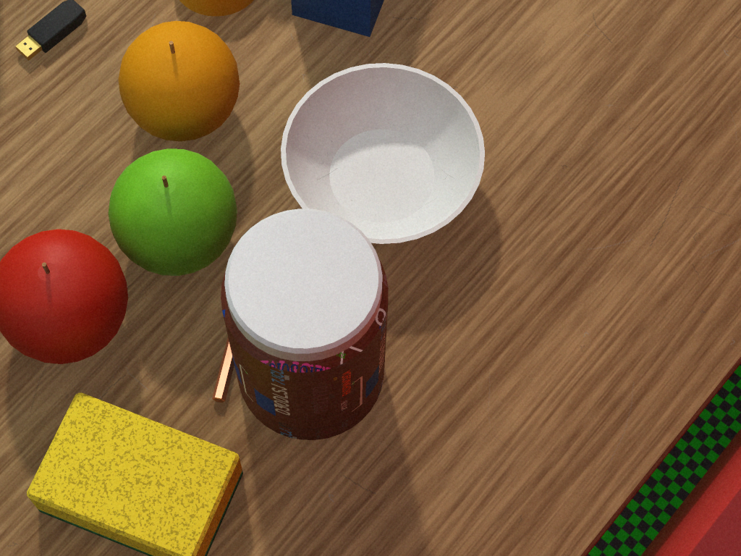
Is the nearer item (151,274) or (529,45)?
(151,274)

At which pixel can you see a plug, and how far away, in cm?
(52,29), 93.8 cm

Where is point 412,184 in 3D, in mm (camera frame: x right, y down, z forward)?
(26, -58, 904)

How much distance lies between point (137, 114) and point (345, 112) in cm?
13.0

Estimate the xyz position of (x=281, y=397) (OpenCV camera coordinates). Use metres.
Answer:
(-0.047, 0.063, 0.771)

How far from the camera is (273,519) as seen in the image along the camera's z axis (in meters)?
0.824

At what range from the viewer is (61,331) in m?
0.805

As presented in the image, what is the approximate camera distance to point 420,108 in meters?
0.911

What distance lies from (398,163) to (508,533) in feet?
0.788

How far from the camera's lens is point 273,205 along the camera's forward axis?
2.958 ft

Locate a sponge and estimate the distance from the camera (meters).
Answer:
(135, 481), 0.797 meters

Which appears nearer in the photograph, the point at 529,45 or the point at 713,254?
the point at 713,254

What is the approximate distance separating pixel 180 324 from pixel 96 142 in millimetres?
136

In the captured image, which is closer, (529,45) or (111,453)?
(111,453)

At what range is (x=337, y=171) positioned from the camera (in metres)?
0.907

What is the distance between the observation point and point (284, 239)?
73.6 cm

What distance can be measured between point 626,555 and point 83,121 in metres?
1.033

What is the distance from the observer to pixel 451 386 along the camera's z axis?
856mm

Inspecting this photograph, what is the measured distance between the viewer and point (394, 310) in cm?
87.5
